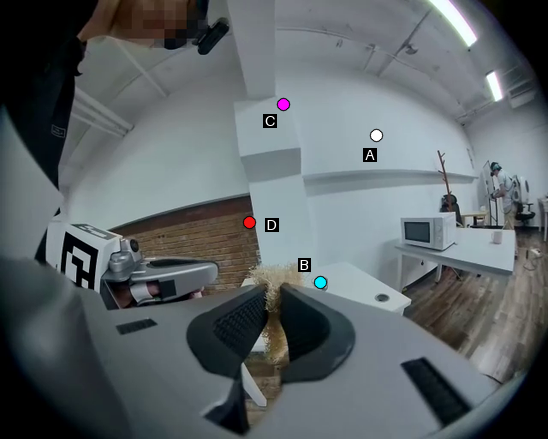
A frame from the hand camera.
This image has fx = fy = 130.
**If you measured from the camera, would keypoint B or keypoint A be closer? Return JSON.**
{"answer": "keypoint B"}

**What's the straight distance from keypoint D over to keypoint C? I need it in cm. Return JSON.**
{"answer_cm": 98.5}

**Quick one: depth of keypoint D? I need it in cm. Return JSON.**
{"answer_cm": 108.9}

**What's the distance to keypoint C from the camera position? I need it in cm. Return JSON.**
{"answer_cm": 78.3}

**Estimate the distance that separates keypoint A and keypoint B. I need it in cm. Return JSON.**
{"answer_cm": 142.2}

